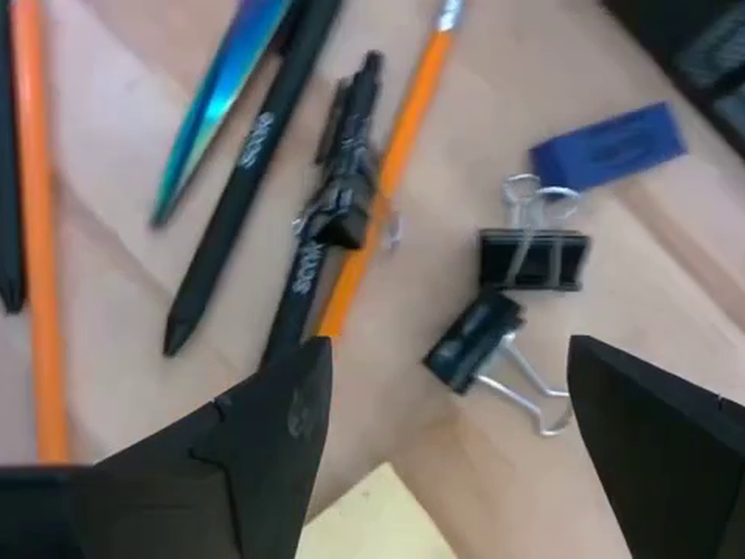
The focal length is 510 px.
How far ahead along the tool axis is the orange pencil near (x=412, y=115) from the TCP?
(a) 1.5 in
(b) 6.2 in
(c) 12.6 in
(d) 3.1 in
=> d
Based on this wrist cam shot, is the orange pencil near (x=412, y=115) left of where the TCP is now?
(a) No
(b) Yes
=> b
